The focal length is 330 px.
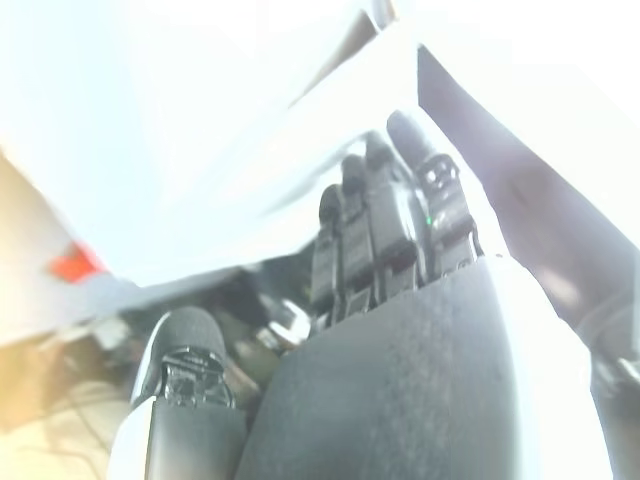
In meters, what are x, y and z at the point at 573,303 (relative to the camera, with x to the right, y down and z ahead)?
(0.308, 0.064, 0.437)

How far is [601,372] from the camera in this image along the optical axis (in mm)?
403

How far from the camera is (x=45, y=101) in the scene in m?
0.118

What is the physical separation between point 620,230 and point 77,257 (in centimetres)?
61.8

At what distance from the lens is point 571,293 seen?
1.435ft

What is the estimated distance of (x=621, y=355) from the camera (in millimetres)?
389

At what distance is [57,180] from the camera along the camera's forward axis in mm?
123

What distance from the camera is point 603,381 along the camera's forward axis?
0.399 metres

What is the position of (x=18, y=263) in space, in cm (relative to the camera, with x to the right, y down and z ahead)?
(-30.7, 0.8, 30.5)

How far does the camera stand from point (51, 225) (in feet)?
0.983

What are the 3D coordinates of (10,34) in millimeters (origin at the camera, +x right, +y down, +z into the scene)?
(-120, -80, 114)

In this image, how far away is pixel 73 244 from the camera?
1.123 ft

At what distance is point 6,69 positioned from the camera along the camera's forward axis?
11.7cm
